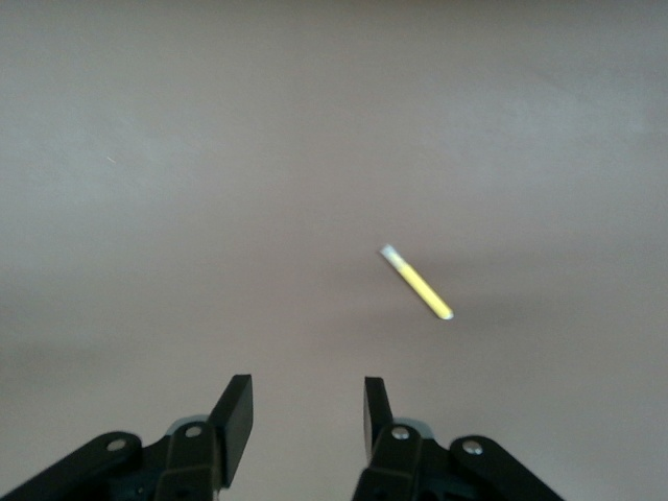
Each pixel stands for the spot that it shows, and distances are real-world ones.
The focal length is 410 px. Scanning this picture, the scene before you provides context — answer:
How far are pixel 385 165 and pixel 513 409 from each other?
1.311ft

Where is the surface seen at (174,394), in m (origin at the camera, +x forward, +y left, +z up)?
(0.521, 0.210, -0.184)

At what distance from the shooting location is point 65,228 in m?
0.476

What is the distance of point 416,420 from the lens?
0.569 meters

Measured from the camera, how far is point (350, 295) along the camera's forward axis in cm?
53.2

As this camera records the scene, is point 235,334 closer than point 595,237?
Yes

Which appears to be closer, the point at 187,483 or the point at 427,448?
the point at 187,483

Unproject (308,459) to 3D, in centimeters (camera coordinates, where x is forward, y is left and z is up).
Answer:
(55.7, 3.9, -28.8)

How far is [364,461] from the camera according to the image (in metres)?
0.569

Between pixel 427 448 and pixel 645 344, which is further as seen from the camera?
pixel 645 344

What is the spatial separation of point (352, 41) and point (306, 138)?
0.129 metres

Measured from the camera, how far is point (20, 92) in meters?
0.450

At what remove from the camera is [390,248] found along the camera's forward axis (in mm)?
526

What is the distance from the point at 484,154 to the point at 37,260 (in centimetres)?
57.1

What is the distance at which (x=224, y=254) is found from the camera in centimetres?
50.4

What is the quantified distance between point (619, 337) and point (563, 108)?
0.345 metres

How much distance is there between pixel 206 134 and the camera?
1.581 ft

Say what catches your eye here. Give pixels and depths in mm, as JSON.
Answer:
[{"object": "yellow pen", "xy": [418, 282], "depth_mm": 530}]
